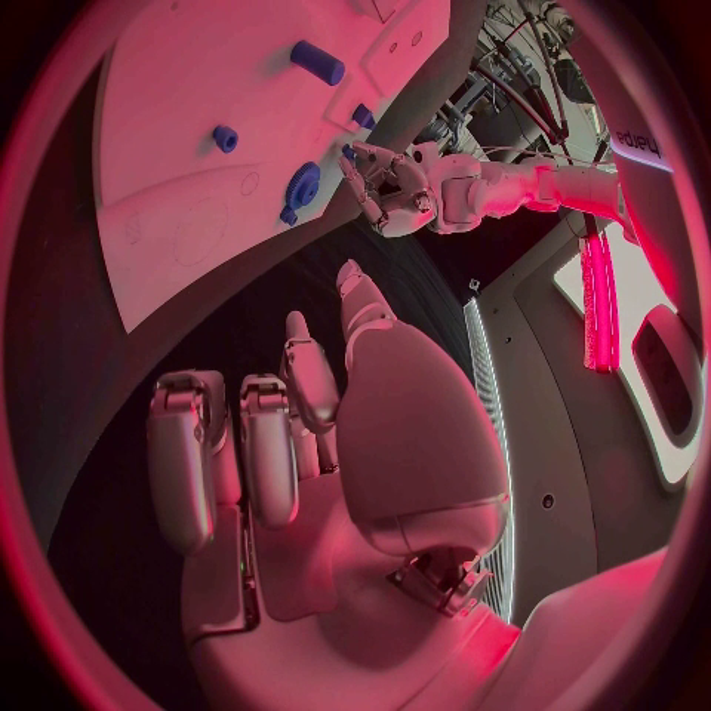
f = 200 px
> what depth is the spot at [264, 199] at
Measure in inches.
Roughly 8 in.
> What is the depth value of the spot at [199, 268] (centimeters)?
Roughly 18 cm.
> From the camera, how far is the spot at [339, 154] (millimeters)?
Roughly 266 mm.
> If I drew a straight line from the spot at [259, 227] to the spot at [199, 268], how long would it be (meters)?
Roughly 0.10 m.
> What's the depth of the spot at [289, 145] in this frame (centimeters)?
Roughly 17 cm.
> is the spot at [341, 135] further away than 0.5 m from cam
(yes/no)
No.
